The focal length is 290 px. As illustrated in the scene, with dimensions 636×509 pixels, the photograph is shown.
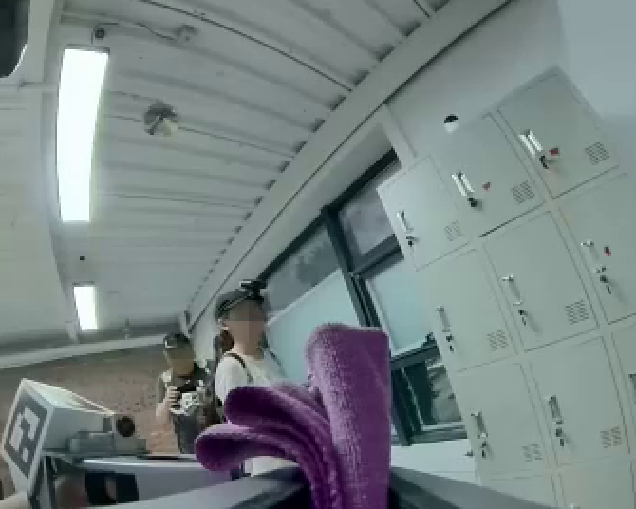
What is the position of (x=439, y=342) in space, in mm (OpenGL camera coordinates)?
(497, -348, -1062)

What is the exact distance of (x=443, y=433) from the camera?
1730mm

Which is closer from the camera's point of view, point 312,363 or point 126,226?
point 312,363

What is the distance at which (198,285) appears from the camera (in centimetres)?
405.9

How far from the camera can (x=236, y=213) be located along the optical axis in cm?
301.7

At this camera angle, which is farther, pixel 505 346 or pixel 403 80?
pixel 403 80

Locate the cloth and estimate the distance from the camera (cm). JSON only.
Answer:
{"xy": [346, 456], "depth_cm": 7.1}

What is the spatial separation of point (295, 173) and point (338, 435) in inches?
103.31

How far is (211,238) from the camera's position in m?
3.225

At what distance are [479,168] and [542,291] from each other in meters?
0.522

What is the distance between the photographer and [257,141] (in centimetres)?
231.9

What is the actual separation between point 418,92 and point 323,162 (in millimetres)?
892

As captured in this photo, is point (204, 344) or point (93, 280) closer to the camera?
point (93, 280)

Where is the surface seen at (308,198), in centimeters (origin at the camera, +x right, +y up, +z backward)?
(-8.7, 49.9, -262.4)

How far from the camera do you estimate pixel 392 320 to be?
2.220 meters

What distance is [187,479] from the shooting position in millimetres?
143

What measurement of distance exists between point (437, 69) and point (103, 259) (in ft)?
11.120

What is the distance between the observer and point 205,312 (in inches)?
168.13
